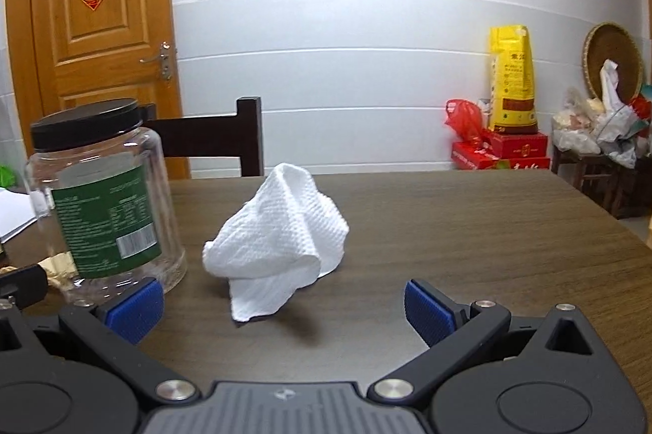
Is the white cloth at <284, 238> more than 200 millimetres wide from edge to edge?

no

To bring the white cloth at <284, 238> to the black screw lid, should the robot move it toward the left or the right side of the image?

left

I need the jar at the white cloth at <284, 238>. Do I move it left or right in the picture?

right

